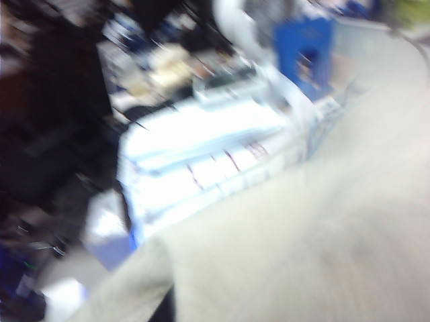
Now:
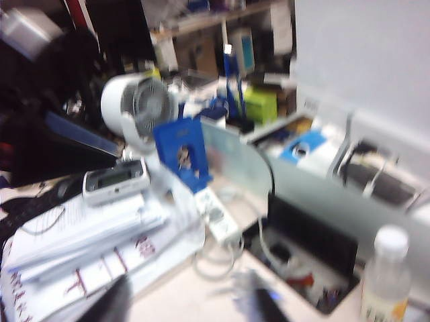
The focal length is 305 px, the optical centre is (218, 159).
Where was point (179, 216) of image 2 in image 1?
[294, 124]
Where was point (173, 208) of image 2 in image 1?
[287, 116]
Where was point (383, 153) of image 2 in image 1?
out of view
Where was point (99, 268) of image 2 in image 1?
[211, 167]
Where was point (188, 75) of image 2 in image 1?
out of view
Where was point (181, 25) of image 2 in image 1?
out of view
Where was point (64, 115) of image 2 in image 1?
moved
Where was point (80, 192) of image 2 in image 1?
[189, 97]
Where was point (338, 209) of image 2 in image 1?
out of view
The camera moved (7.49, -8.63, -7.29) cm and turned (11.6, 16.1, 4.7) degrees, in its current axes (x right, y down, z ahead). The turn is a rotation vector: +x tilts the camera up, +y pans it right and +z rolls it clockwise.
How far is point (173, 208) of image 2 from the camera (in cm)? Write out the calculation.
Match in image 1: (287, 116)
Lens distortion: small
Without the rotation = (287, 116) rotated by (-11.6, -16.1, -4.7) degrees = (199, 177)
Disparity in y = 177 - 208 = -31 px
Pixels from centre = 177 - 159 = 18 px
Depth = (focal length * move down - pixels from centre * move ahead) / disparity = (305 * (-8.63) - 18 * (-7.29)) / (-31) = (-2632.15 - (-131.22)) / (-31) = -2500.93 / (-31) = 80.7 cm
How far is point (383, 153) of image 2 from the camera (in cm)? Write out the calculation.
Match in image 1: out of view, so can't triangulate
Estimated depth ~ 66.7 cm
